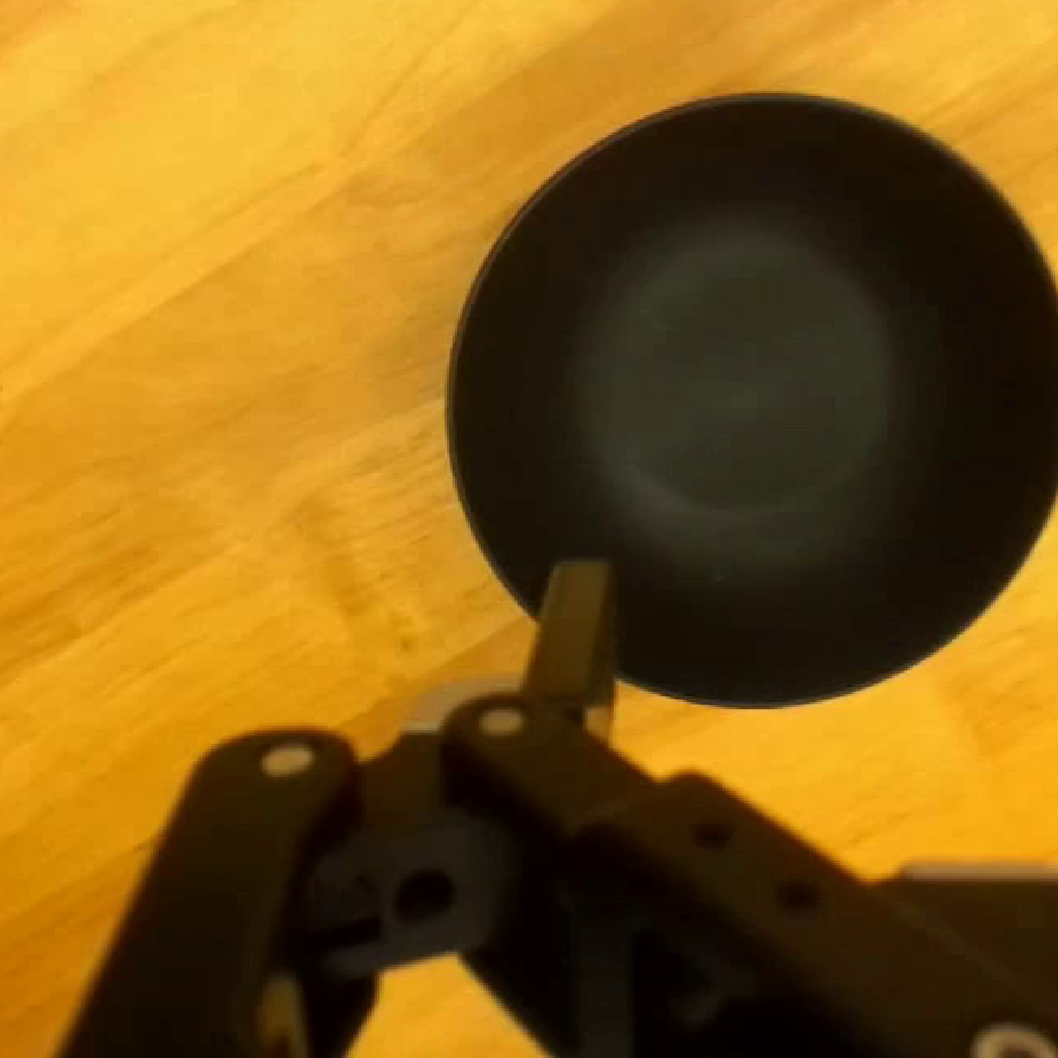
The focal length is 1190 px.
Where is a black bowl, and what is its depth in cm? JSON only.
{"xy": [746, 376], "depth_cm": 39.9}
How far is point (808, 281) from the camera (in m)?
0.390
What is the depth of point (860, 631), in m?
0.376
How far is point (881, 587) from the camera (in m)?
0.383
